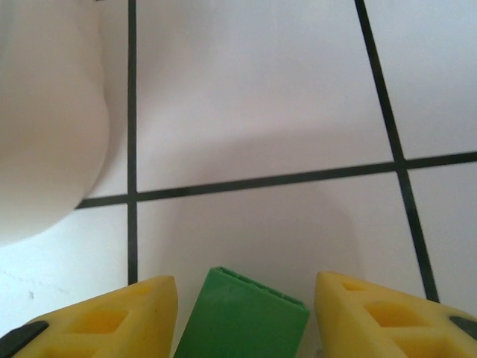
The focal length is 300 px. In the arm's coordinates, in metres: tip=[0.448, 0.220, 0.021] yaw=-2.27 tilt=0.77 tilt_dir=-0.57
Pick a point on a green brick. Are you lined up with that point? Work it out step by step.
Green brick: pixel (242, 320)
Going straight down, the gripper lands at: (244, 290)
Gap right in the picture ≈ 0.001 m
Gap up in the picture ≈ -0.007 m
Picture right, in the arm's axes = (cos(yaw), sin(yaw)) = (cos(-2.27), sin(-2.27)) = (-0.644, -0.765)
Picture up, in the arm's axes = (-sin(yaw), cos(yaw)) = (0.765, -0.644)
Move = gap right × picture right + gap up × picture up = 0.001 × (-0.644, -0.765) + (-0.007) × (0.765, -0.644) = (-0.006, 0.004) m
New position = tip + move = (0.448, 0.220) + (-0.006, 0.004) = (0.442, 0.224) m
Length of the move = √((-0.006)² + 0.004²) = 0.007 m
Lined up (within 0.02 m)? 0.007 < 0.02, so yes
